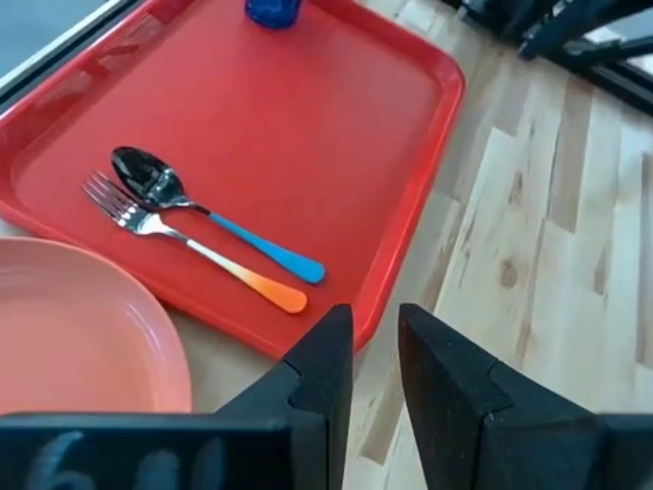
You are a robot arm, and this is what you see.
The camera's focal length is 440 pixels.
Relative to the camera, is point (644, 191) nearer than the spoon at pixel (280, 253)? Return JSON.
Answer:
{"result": false}
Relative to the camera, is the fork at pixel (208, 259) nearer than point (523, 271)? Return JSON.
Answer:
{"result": true}
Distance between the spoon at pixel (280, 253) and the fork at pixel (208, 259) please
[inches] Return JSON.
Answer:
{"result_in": 2.4}
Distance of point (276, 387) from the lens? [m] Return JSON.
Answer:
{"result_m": 0.065}
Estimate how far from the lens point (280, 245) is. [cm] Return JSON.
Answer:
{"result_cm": 40.0}
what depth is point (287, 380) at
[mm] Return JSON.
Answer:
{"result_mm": 66}
